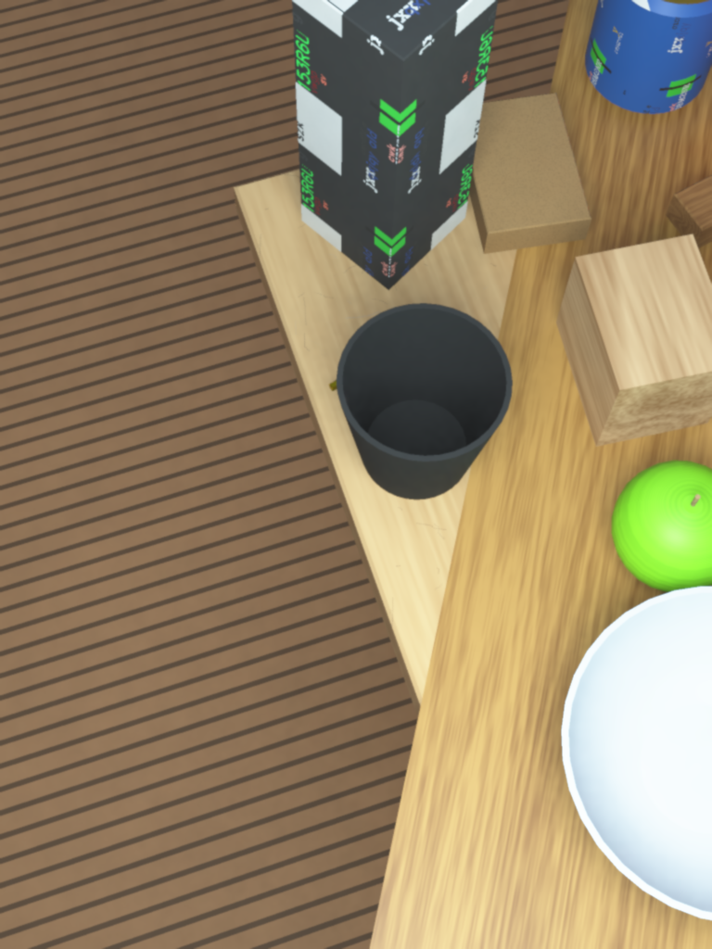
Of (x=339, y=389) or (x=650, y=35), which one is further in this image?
(x=650, y=35)

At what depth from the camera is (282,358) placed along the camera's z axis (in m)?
1.630

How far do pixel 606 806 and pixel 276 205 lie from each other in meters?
0.390

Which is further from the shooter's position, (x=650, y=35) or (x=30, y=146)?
(x=30, y=146)

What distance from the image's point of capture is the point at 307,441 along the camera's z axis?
1.590 metres

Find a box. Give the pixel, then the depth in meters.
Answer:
[526,177], 0.806 meters

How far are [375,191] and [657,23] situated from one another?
7.59 inches

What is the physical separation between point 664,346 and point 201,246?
41.50 inches

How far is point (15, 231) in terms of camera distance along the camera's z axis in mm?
1692

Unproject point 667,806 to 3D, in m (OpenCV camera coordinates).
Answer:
(0.153, 0.163, 0.689)

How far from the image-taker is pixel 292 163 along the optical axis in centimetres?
173.4

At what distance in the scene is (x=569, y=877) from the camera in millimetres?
679

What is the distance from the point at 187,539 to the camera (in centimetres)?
154.3

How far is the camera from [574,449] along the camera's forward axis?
0.766 m

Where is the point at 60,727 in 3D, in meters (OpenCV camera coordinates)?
(-0.308, 0.263, 1.462)

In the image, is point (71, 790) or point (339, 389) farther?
point (71, 790)

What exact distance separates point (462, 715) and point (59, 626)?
0.878m

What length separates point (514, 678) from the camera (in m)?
0.716
